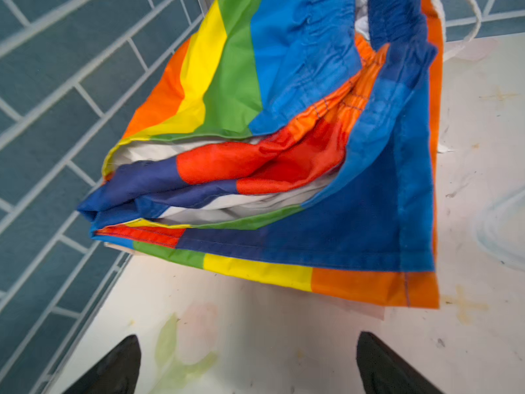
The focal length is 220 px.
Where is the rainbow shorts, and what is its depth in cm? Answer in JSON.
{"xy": [281, 171], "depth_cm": 12.5}
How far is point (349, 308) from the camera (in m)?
0.164
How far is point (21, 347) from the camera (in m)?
0.228
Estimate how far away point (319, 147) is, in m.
0.115
